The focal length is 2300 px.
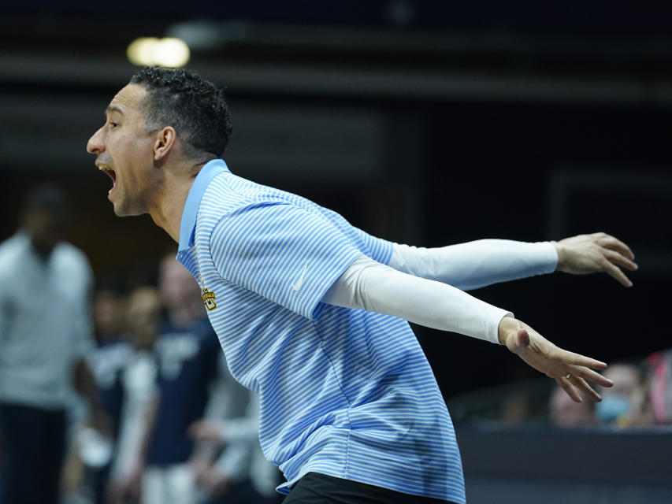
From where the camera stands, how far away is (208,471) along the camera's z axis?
12.5m

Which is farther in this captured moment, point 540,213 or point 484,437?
point 540,213

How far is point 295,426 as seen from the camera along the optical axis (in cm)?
485

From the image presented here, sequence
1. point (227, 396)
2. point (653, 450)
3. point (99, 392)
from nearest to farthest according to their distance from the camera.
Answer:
point (653, 450), point (227, 396), point (99, 392)

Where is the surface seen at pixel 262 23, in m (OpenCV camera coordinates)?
(-0.56, -1.75, 17.54)

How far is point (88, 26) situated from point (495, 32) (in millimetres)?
3207

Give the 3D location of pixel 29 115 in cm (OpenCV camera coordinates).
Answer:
(-272, -121, 2041)

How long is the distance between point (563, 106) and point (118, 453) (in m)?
6.92

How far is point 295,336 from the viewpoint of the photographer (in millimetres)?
4793

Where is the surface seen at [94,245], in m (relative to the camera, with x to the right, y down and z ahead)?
(-2.44, -0.07, 23.19)

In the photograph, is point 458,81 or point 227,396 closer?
point 227,396

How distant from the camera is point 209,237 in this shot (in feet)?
15.3

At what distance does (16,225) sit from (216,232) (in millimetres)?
17269

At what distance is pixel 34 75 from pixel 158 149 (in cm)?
1462

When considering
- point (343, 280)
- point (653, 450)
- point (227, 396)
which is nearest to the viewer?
point (343, 280)

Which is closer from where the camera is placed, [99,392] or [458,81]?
[99,392]

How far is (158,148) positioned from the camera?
519cm

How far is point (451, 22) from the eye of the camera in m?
17.1

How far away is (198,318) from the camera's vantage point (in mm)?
13145

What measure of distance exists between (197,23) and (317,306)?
13155 millimetres

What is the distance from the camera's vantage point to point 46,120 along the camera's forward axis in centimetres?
2046

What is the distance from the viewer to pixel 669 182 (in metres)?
20.9

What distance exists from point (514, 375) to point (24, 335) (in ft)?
26.6
